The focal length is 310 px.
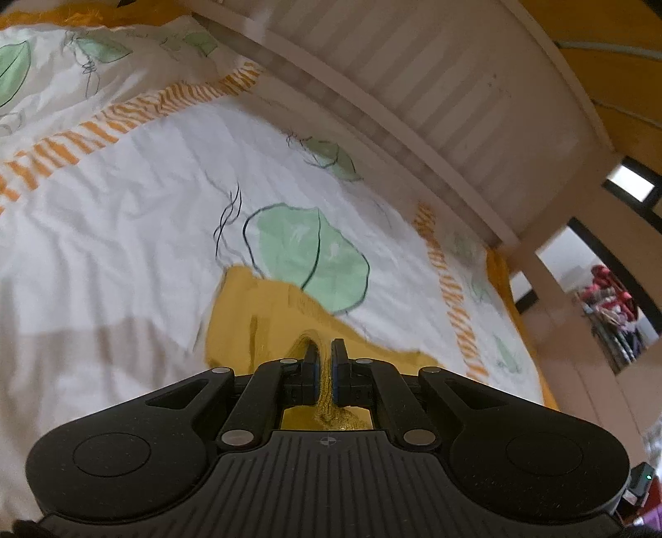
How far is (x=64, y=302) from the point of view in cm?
19.8

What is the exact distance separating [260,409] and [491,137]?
4.665 ft

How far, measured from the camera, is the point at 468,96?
101.7cm

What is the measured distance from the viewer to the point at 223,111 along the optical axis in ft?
2.257

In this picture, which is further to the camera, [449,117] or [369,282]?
[449,117]

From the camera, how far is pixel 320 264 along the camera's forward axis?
20.80 inches

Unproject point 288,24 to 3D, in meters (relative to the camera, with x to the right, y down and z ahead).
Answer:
(-0.151, -0.962, 0.874)

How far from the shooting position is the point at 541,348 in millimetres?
1007

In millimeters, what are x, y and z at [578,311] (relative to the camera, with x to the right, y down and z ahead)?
(984, 133, 914)

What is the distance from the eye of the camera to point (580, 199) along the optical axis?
106.8 cm

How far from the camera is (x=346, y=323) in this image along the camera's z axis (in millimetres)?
455

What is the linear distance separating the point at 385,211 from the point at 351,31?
737mm

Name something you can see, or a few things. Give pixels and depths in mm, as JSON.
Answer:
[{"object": "white slatted bed rail", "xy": [435, 95], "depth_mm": 1033}, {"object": "small mustard-yellow garment", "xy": [265, 314], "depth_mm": 364}]

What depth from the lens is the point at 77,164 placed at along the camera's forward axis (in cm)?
29.1

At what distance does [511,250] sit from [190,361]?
1535 mm

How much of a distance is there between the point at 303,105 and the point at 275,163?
1.629 ft

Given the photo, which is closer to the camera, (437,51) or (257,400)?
(257,400)

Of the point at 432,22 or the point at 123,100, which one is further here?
the point at 432,22
